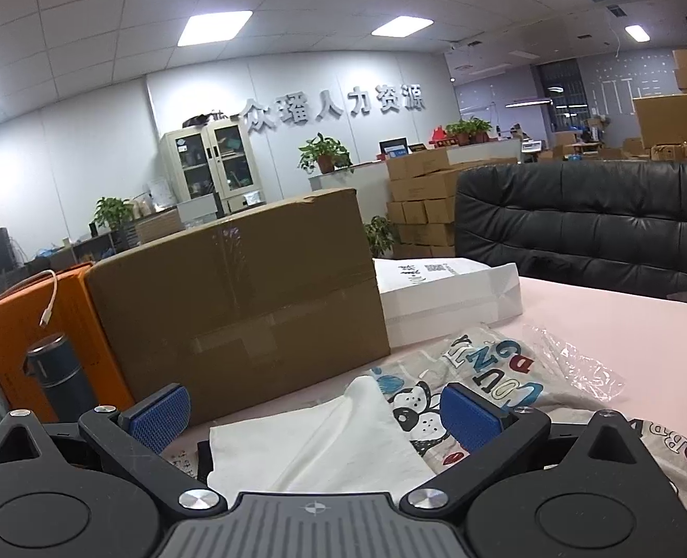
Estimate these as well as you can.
The black sofa located at (x=597, y=223) is less than 0.67 m from camera, true? Reply YES or NO.
NO
Tell me: point (x=528, y=11) or the white garment located at (x=320, y=452), which is nearer the camera?
the white garment located at (x=320, y=452)
Where along the depth axis is the white paper bag located at (x=445, y=296), counting from the camera?
approx. 0.65 m
Depth to point (x=359, y=81), please.
approx. 4.61 m
Is point (x=304, y=316) located more distant from the camera compared to point (x=16, y=263)? Reply YES or NO.
NO
What's the depth to point (x=3, y=371)?
approx. 0.39 m
